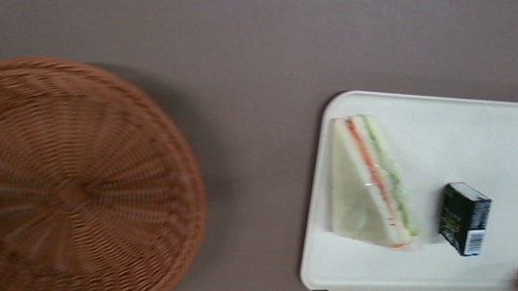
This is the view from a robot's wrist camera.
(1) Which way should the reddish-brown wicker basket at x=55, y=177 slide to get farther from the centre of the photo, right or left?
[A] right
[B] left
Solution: [B]
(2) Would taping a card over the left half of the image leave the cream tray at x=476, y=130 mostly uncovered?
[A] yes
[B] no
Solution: [A]
